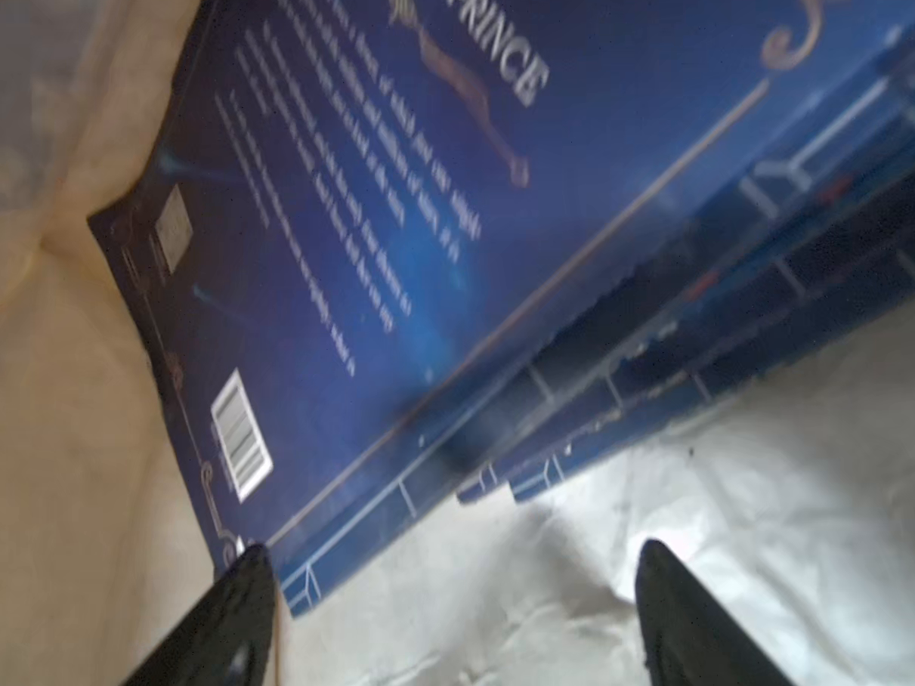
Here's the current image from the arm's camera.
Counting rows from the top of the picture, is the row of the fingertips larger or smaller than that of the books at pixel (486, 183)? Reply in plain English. The row number is larger for the fingertips.
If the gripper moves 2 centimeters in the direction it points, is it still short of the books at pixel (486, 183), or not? yes
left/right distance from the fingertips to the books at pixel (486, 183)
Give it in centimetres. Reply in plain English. 0.5 centimeters right, approximately.
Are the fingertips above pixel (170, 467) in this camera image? No.
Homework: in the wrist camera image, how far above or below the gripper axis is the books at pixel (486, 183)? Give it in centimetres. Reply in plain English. A correction of 5.9 centimeters up.
